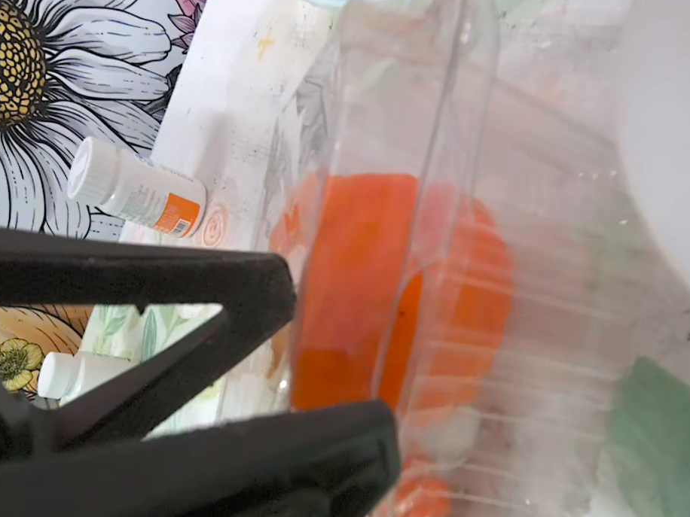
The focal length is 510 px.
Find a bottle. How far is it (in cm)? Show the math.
Position in the image: (138, 190)
Opposite edges: (126, 218), (147, 162)
Span in the image = √((147 - 126)² + (218 - 162)²) = 60 px
Actual span ≈ 3.8 cm
Depth = focal length × actual span / span in the image = 510 × 3.8 / 60 = 32.3 cm
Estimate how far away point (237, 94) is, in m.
0.373
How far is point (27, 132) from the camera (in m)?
0.478
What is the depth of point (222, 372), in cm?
13.0
